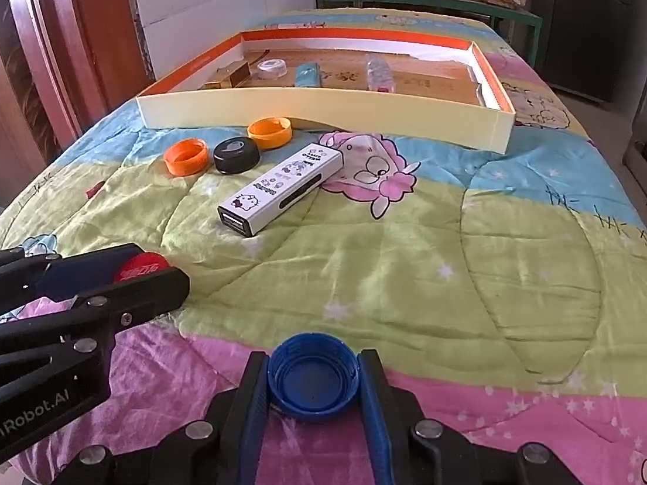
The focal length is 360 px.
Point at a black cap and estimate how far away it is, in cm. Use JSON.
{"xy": [236, 154], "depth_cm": 21.4}
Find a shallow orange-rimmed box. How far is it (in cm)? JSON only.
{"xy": [171, 103], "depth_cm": 25.3}
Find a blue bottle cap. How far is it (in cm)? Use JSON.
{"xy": [311, 370], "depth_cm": 12.0}
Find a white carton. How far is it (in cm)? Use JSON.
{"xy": [271, 193], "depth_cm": 18.3}
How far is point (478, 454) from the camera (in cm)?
7.0
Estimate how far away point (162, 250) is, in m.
0.177
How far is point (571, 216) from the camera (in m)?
0.177
